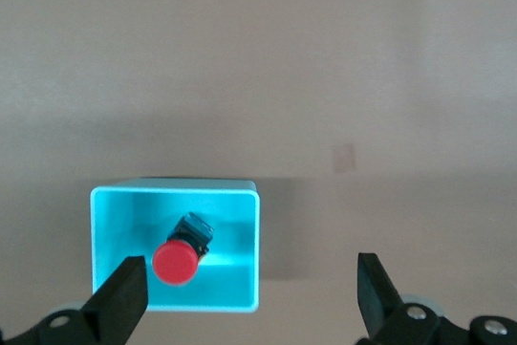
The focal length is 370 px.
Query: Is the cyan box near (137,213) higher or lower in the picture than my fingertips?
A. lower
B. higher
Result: B. higher
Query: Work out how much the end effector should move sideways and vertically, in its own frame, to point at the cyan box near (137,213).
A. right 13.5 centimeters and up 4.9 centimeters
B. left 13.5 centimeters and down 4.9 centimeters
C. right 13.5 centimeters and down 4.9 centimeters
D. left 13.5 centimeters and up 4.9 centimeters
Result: B. left 13.5 centimeters and down 4.9 centimeters
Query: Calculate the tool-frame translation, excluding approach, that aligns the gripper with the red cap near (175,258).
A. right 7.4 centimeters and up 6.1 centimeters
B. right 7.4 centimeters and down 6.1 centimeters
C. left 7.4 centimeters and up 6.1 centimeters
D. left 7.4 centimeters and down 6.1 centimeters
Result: D. left 7.4 centimeters and down 6.1 centimeters
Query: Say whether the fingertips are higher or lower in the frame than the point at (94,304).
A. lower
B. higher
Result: B. higher
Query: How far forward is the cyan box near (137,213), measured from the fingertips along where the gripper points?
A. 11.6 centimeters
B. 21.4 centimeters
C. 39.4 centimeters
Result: B. 21.4 centimeters
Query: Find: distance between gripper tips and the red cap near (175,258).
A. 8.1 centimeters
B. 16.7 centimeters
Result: B. 16.7 centimeters
